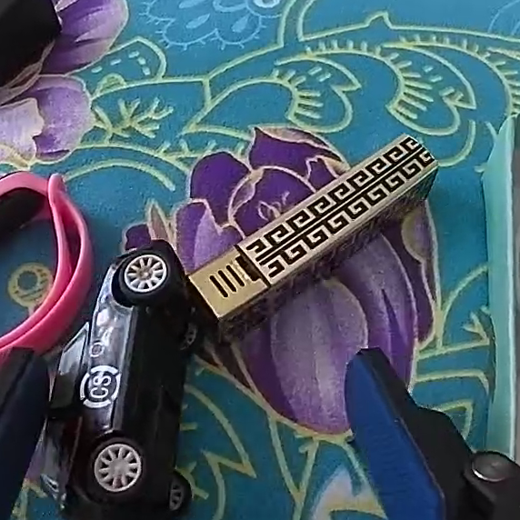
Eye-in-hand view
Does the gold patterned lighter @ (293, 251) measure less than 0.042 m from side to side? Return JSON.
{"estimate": true}
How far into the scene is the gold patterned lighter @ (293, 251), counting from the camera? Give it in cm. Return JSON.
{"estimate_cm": 13.7}
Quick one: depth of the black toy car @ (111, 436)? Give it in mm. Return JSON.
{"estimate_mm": 103}
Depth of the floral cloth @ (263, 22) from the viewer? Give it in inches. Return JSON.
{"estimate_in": 8.1}
